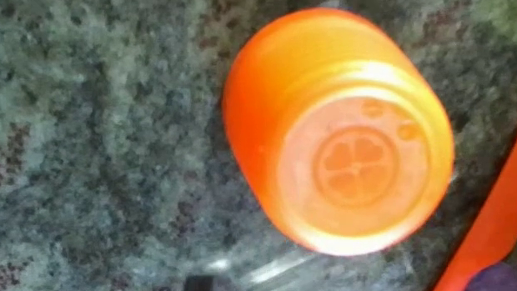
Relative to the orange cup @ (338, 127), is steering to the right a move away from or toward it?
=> toward
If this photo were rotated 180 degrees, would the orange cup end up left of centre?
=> yes
